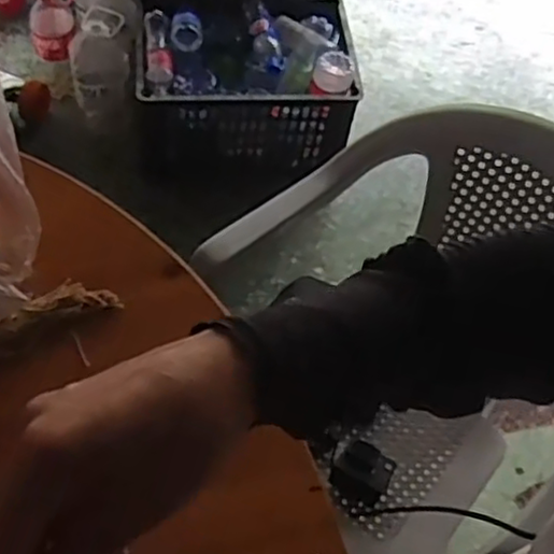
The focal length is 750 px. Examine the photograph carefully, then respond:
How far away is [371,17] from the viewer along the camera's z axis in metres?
2.227

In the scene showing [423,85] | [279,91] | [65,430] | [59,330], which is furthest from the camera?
[423,85]

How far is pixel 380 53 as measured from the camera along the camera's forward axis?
83.89 inches

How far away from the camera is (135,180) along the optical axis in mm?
1827

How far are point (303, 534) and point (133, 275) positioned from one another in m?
0.313

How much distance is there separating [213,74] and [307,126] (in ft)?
0.795

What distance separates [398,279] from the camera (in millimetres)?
351

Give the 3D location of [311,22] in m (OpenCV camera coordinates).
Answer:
(0.077, -0.582, 1.699)

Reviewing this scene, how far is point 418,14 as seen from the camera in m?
2.264

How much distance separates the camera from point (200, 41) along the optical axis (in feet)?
5.427

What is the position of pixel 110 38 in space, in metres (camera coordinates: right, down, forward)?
(-0.383, -0.549, 1.687)

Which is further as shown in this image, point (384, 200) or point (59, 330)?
point (384, 200)

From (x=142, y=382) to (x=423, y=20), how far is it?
7.138 ft

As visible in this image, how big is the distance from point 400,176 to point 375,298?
154.5cm

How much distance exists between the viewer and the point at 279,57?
167.7 cm

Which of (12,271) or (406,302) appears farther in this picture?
(12,271)

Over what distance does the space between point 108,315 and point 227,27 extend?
1.129 meters

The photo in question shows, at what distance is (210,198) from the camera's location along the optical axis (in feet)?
6.048

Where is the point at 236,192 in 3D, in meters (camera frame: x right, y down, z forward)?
(-0.102, -0.211, 1.841)

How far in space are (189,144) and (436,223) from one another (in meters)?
0.880

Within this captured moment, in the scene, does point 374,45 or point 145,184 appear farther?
point 374,45

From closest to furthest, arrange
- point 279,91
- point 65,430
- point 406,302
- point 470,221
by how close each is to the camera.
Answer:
point 65,430
point 406,302
point 470,221
point 279,91

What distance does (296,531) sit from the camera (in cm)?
68.2
